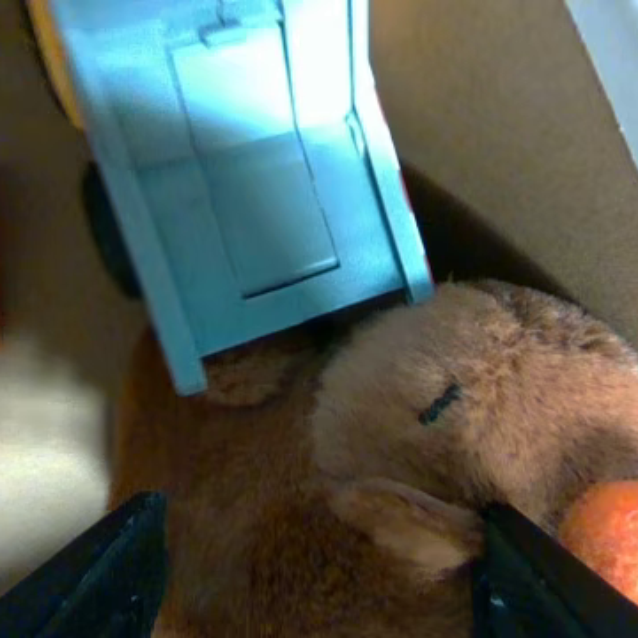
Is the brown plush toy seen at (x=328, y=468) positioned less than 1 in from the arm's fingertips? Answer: yes
